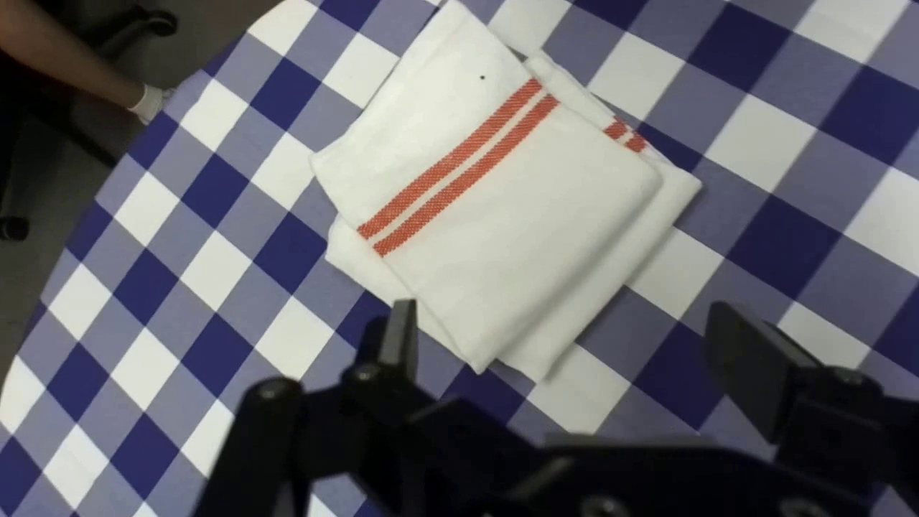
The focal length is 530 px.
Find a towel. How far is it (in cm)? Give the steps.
Position in the image: (486, 191)
Opposite edges: (371, 102), (575, 279)
Size in pixels = sqrt((575 - 371)**2 + (279 - 102)**2) = 270 px
Real size ~ 18.2 cm
Depth = focal length * real size / size in pixels = 530 * 18.2 / 270 = 35.7 cm
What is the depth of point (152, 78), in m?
1.363
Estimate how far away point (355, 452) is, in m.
0.113
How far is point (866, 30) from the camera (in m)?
0.294
